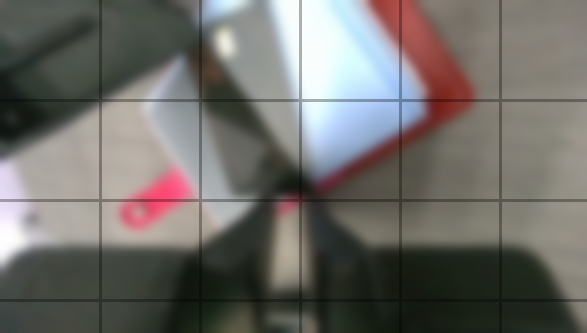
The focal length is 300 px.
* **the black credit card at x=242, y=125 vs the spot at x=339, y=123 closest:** the spot at x=339, y=123
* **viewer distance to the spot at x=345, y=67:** 11.1 centimeters
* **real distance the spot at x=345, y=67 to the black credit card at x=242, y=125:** 5.8 centimeters
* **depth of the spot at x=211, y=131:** 15.7 centimeters
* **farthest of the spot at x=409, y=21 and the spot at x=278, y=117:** the spot at x=278, y=117
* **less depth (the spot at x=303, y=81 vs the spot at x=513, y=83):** the spot at x=513, y=83
